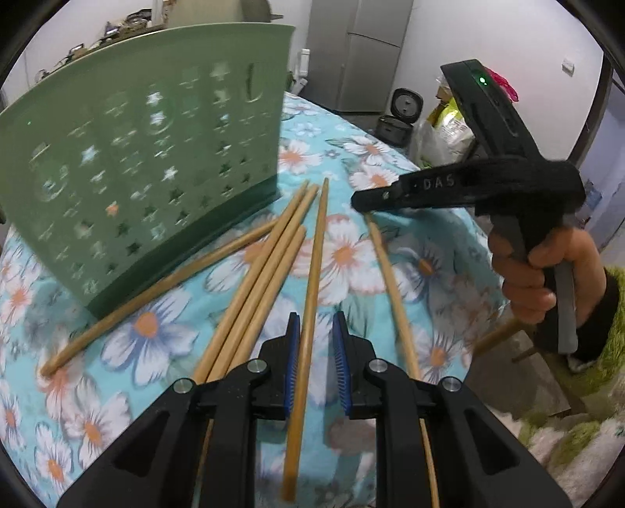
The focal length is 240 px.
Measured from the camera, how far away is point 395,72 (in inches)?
63.09

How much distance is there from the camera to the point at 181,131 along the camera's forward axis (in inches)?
3.72

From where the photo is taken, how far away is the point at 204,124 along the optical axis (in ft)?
0.338

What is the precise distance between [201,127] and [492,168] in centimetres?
15.6

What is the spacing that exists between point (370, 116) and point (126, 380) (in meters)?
2.352

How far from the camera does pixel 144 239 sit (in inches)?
4.50

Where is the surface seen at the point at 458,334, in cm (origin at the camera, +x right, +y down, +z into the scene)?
(10.6, 5.2, 14.8)

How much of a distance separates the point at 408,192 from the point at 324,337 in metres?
0.104

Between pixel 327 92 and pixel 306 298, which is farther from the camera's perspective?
pixel 327 92

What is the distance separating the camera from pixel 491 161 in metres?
0.094

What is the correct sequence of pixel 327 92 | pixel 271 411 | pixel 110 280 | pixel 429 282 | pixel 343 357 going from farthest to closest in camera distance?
pixel 327 92 > pixel 429 282 > pixel 110 280 > pixel 343 357 > pixel 271 411

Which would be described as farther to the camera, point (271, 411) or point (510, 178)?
point (510, 178)

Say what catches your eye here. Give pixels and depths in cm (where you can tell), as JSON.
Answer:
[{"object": "rice cooker", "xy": [398, 117], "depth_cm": 148.4}, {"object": "green perforated utensil holder", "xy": [148, 163], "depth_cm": 9.1}, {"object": "grey fridge", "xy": [363, 50]}]

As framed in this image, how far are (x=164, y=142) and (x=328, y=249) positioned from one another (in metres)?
0.123

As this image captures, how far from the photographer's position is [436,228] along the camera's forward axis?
0.646 feet

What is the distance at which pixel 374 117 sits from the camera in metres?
1.865

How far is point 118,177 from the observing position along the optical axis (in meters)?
0.080

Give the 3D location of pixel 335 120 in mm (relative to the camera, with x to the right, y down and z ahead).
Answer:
(33, -209, 309)
